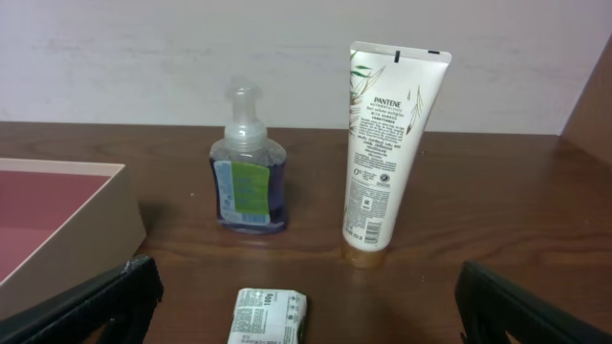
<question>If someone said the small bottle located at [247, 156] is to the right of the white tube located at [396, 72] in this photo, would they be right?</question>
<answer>no</answer>
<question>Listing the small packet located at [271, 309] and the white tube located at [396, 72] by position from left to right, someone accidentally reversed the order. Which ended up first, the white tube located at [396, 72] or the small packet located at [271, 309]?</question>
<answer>the white tube</answer>
